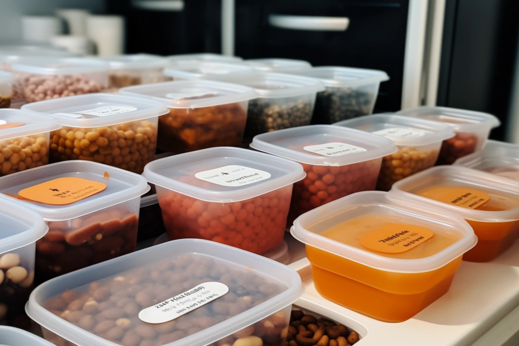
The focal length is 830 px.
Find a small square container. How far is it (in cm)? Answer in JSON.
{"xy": [225, 195], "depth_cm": 68.3}
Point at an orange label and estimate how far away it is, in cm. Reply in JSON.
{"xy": [62, 190], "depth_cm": 67.3}
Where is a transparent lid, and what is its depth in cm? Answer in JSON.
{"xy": [392, 222], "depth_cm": 72.4}
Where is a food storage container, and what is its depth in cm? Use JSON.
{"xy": [382, 253], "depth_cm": 65.6}
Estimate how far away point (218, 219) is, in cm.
69.4
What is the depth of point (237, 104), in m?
0.85
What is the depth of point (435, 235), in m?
0.70
